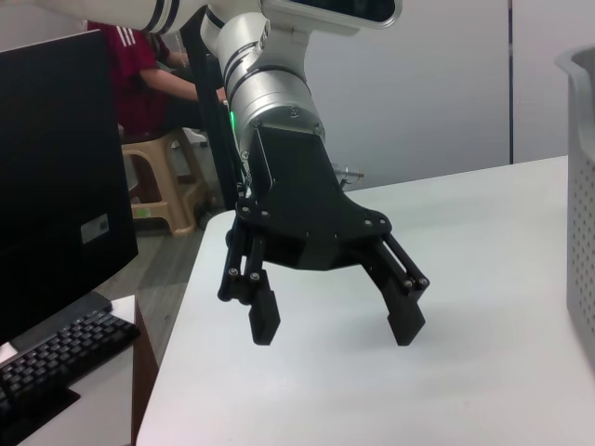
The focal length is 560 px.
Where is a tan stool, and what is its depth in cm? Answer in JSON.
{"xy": [163, 190], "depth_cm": 235.2}
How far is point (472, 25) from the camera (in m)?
0.739
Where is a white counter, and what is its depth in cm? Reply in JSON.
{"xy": [483, 308], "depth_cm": 45.6}
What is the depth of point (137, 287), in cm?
205.5
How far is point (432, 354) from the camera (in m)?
0.418
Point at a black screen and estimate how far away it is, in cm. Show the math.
Location: (56, 177)
Endpoints: (69, 37), (69, 304)
Span in the image = 304 - 37 = 267 px
Actual span ≈ 36.0 cm
Distance from the camera = focal length · actual span / span in the image = 560 · 36.0 / 267 = 75.5 cm
